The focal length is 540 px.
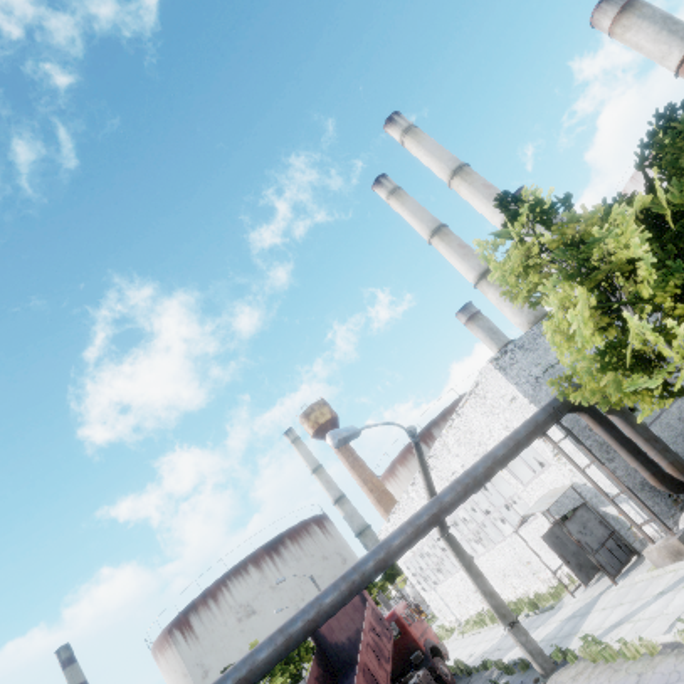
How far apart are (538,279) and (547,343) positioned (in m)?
6.53

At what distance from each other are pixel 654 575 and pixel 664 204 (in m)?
10.5

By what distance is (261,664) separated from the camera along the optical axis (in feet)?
40.6

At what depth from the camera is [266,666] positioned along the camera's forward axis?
12.4 metres

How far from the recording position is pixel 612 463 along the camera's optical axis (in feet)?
60.3

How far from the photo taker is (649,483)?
59.5 ft

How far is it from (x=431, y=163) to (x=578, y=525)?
33.5m

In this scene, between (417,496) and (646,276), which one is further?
(417,496)

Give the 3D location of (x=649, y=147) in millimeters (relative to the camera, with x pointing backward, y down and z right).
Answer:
(-20161, -7437, 11638)

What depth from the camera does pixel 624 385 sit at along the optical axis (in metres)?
12.6

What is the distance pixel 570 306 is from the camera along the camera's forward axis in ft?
48.4

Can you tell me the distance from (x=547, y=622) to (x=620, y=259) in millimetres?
14901

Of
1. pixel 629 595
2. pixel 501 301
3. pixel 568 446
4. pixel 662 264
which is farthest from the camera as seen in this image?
pixel 501 301

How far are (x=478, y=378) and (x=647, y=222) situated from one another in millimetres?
8178

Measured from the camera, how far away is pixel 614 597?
1708 cm

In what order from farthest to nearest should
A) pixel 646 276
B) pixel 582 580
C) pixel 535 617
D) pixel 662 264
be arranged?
pixel 535 617 → pixel 582 580 → pixel 662 264 → pixel 646 276

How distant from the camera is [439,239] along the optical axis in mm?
49167

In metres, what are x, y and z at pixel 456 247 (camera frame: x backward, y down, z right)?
(-48.38, -8.64, 10.30)

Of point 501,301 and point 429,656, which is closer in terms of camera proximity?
point 429,656

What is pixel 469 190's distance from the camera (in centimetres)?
4295

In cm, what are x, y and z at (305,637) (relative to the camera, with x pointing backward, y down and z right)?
(-1290, 688, -88)

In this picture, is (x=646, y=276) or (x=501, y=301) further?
(x=501, y=301)

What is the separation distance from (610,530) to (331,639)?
1210 centimetres
